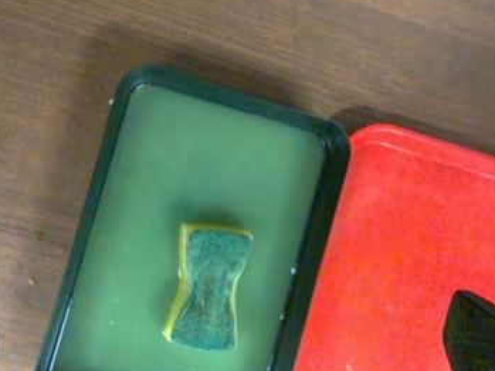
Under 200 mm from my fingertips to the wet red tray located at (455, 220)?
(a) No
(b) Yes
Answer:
(a)
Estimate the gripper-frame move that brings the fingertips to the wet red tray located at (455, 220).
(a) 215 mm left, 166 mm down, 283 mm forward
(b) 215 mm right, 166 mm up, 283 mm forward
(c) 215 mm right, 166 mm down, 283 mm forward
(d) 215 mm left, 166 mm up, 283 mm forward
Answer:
(c)
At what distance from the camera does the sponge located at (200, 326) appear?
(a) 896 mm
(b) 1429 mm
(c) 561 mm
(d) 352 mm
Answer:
(d)
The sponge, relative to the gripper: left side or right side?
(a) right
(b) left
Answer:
(b)
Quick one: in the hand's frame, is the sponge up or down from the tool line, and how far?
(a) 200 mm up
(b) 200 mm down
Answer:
(b)
